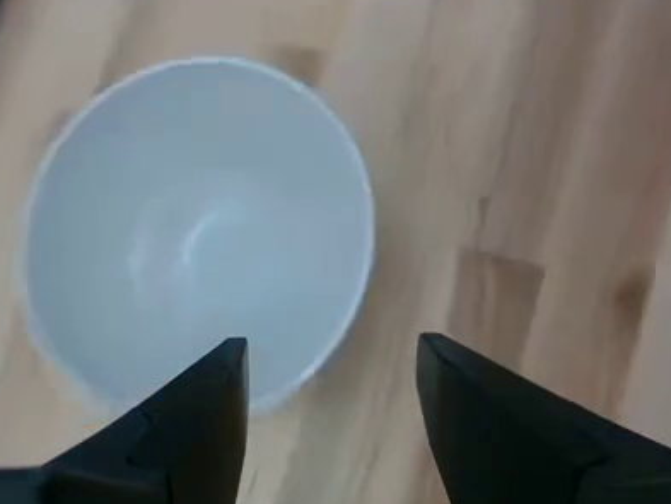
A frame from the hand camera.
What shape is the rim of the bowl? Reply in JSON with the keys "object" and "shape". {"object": "bowl rim", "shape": "round"}
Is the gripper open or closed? It's open.
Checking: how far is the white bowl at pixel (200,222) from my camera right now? 27.9 centimetres
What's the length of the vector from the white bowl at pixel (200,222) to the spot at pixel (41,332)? 9.4 centimetres
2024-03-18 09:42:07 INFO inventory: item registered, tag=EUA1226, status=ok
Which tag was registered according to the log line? The registered tag was EUA1226.
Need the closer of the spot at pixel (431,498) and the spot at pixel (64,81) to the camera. The spot at pixel (431,498)
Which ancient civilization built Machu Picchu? The Inca
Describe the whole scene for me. A plain, pale bowl sits on a light wooden surface with visible grain and darker patches. Two black gripper fingers reach in from the bottom of the picture, one of them overlapping the bowl's edge. The image is a little blurry.
